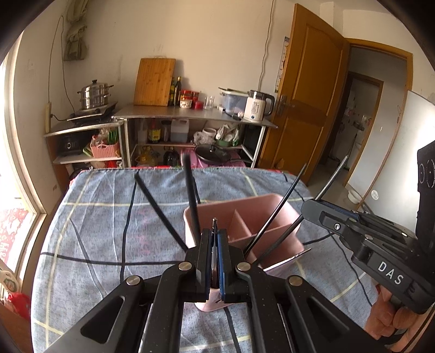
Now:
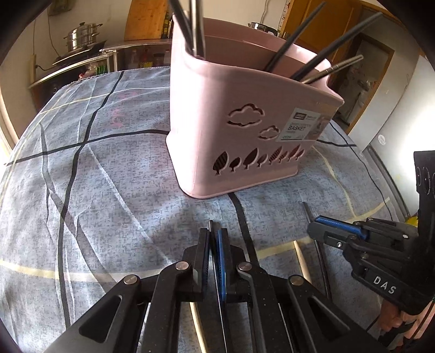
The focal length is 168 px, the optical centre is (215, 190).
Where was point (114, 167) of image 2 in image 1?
hidden
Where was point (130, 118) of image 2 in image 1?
[155, 247]
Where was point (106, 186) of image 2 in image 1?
hidden
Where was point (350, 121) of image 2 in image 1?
[349, 165]
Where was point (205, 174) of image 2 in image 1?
[210, 304]
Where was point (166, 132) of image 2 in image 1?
hidden
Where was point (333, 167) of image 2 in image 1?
[307, 269]
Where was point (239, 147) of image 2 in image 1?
hidden
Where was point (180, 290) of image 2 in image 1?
on the gripper
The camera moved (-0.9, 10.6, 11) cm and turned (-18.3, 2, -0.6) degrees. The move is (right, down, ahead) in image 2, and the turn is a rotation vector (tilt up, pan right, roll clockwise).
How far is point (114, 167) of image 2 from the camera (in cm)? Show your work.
Same point in image 1: hidden, so can't triangulate
Depth ≈ 14.3 cm
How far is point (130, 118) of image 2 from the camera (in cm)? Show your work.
Same point in image 1: (155, 247)
Lens distortion: too large to triangulate
Depth ≈ 18.8 cm
